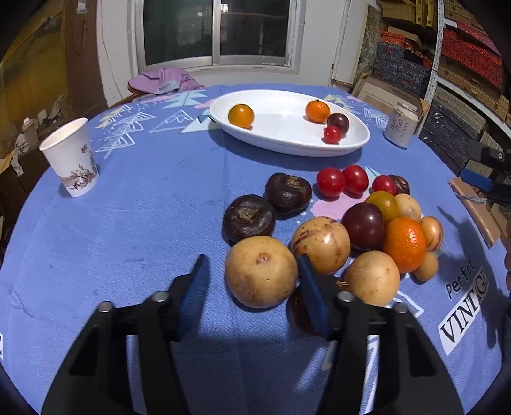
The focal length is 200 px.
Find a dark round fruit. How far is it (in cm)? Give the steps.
Position in the image: (251, 215)
Edges: (222, 222), (275, 211)
Size in pixels = √((275 - 222)² + (222 - 211)²) = 54 px
True size ≈ 4.0 cm
Distance = focal length × true size / size in pixels = 200 × 4.0 / 54 = 14.8 cm
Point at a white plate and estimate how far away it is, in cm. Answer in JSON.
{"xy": [281, 127], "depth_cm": 28.9}
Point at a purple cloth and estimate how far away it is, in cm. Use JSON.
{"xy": [171, 79], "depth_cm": 80.0}
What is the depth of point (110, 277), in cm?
12.1
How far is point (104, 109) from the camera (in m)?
0.90
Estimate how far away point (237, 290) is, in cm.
10.6
